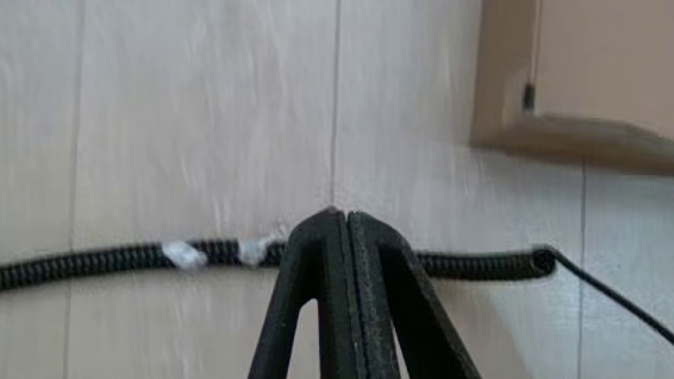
> Tell me how far into the scene the open brown cardboard shoebox at (x=635, y=141) sits, measured from the camera.
roughly 571 millimetres
> Compute the depth of point (x=18, y=350) in camera coordinates.
roughly 605 millimetres
> Quick one: depth of point (x=306, y=149)?
roughly 648 millimetres
> what is distance of point (x=95, y=374) to the camera
roughly 608 millimetres
> distance from camera to point (x=485, y=290)?
roughly 641 millimetres
